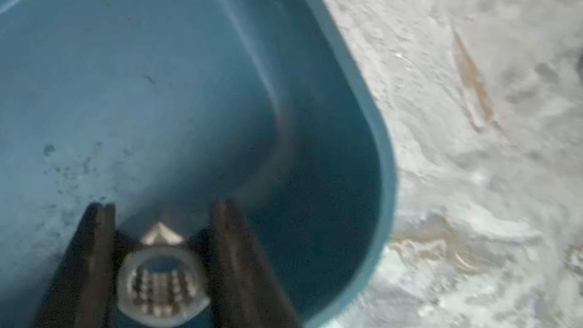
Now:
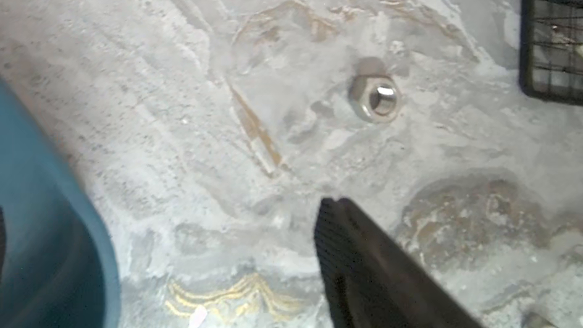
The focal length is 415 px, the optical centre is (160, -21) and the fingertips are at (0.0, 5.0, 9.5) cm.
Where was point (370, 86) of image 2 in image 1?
out of view
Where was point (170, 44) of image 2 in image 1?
out of view
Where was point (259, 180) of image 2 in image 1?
[465, 132]
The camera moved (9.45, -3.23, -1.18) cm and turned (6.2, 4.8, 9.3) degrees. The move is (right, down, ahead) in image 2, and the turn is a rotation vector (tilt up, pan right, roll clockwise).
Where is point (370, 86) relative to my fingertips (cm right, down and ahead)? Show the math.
Match in image 1: out of view, so can't triangulate
Depth by eye: about 23.2 cm
Right of the camera: about 11.8 cm
Down from the camera: about 5.6 cm
From the fingertips = (right, down, depth) - fingertips = (11.8, 5.6, 23.2) - (0.0, 5.0, 9.5) = (11.8, 0.6, 13.7) cm
Would closing now pinch that exact spot? no
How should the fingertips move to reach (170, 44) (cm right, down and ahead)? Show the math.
Match in image 1: out of view, so can't triangulate
Depth by eye: about 22.8 cm
Right of the camera: about 0.5 cm
Down from the camera: about 3.3 cm
From the fingertips = (right, down, depth) - fingertips = (0.5, 3.3, 22.8) - (0.0, 5.0, 9.5) = (0.5, -1.7, 13.3) cm
Would closing now pinch that exact spot? no
